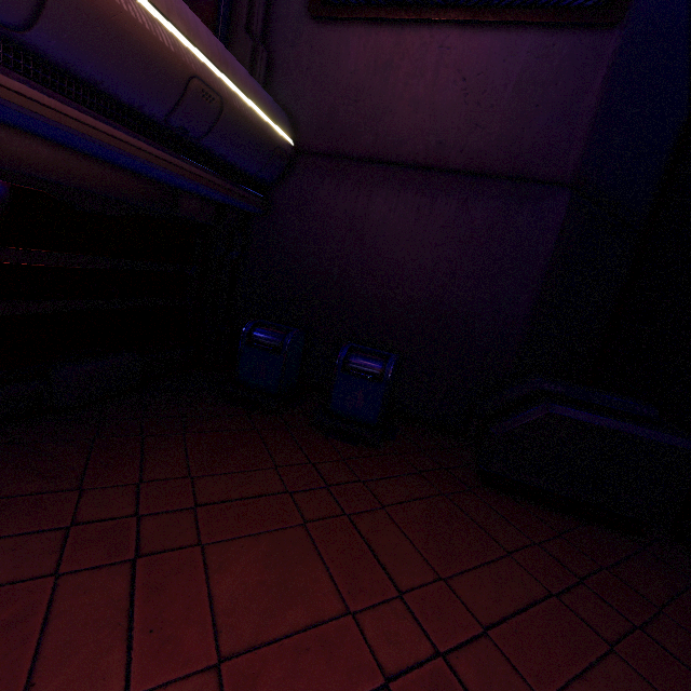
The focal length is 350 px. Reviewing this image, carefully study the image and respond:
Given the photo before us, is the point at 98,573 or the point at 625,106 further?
the point at 625,106

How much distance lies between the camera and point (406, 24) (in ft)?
17.0

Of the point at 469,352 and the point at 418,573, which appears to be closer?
the point at 418,573

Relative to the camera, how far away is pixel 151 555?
2543 millimetres

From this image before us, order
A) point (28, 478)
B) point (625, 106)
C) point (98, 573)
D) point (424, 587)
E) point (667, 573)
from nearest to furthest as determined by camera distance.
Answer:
point (98, 573) → point (424, 587) → point (28, 478) → point (667, 573) → point (625, 106)

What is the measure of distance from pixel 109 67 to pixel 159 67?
1.51 feet

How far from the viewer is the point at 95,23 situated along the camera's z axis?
8.91ft

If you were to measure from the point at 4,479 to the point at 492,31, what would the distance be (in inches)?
305

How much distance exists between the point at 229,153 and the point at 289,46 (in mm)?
2532

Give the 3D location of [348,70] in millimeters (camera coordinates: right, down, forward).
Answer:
(43, -4380, 5508)

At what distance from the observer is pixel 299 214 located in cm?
609

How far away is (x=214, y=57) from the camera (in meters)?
3.87

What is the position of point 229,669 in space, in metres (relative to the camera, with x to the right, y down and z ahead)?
(-0.66, 1.84, 1.96)

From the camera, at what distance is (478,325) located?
18.2 ft

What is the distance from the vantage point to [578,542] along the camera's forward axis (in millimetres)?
3684

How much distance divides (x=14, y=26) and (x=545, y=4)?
567 cm

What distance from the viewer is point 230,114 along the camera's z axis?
14.1 ft

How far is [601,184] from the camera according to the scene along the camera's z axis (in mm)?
5305

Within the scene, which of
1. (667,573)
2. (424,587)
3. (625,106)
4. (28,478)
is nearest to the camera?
(424,587)

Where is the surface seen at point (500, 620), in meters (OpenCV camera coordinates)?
(1.17, 2.07, 2.60)

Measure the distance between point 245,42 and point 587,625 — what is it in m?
8.13

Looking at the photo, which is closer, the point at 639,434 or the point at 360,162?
the point at 639,434

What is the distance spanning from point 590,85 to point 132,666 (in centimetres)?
745
